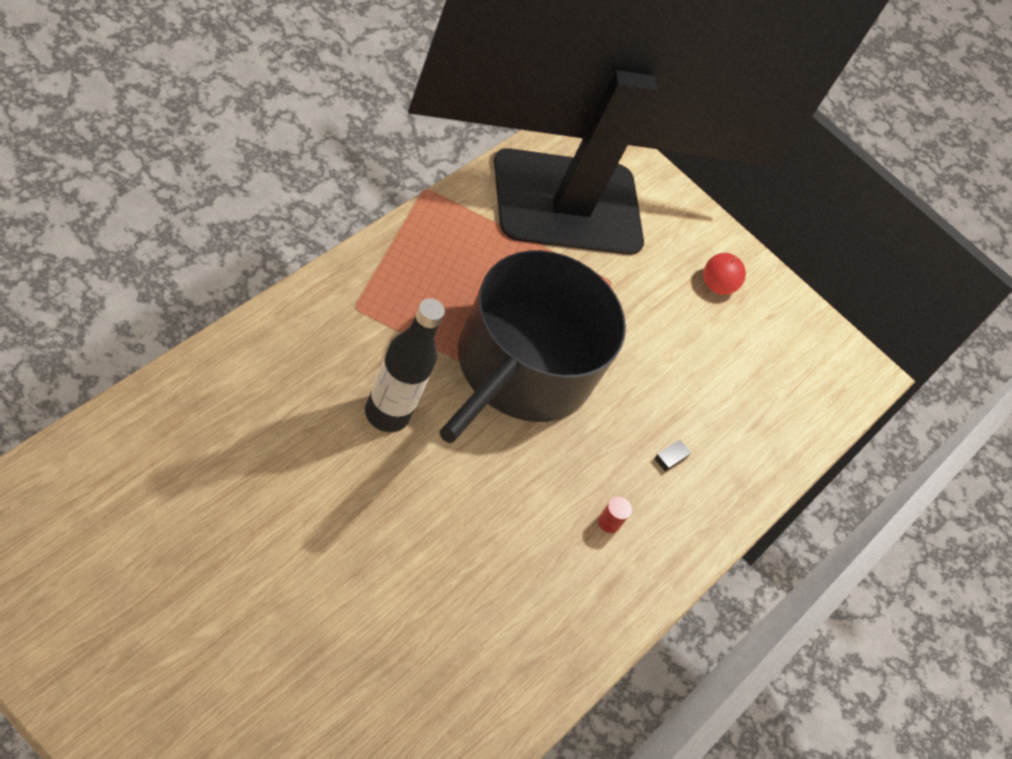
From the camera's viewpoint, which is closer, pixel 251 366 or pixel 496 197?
pixel 251 366

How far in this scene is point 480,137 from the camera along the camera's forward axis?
3.374 metres

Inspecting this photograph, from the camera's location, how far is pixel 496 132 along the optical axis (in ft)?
11.144

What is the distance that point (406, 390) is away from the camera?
182.4 centimetres

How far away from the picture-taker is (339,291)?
200.2 centimetres

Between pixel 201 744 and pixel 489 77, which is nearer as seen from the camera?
pixel 201 744

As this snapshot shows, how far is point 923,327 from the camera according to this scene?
7.742 ft

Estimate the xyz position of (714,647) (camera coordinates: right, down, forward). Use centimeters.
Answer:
(39.2, 50.6, 282.9)

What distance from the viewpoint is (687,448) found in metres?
2.010

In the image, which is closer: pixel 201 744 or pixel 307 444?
pixel 201 744

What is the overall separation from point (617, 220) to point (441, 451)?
501 mm

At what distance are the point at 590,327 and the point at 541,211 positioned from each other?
0.721 ft

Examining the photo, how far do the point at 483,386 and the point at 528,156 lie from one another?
0.525m

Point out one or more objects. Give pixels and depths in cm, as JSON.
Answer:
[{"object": "bottle", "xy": [405, 371], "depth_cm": 179.1}, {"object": "cylinder", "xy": [615, 515], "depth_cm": 188.5}]

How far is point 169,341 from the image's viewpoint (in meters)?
2.848

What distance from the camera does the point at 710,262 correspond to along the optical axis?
2.171 m

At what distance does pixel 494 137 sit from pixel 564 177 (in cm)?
127.4

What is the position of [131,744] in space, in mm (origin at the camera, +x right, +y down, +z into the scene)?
(-398, 389, 1598)
